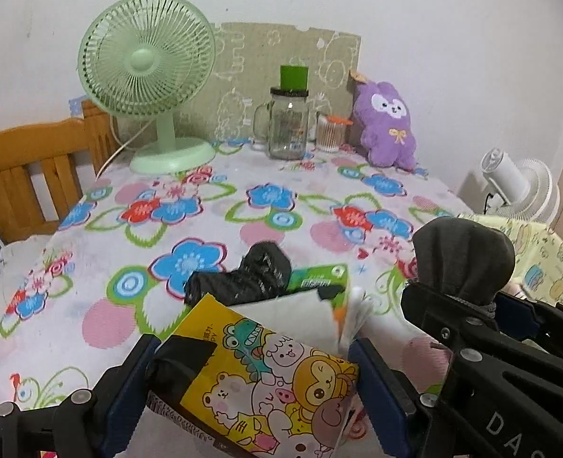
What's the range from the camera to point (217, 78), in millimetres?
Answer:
I'd say 578 millimetres.
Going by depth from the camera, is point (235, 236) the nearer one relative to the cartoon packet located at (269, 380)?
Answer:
No.
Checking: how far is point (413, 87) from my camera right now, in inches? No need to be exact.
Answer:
About 25 inches.
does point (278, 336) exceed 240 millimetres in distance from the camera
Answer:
No.
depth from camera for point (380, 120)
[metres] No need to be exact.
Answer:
It's roughly 0.57 metres from the lens.
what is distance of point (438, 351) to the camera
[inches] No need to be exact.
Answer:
Approximately 9 inches.
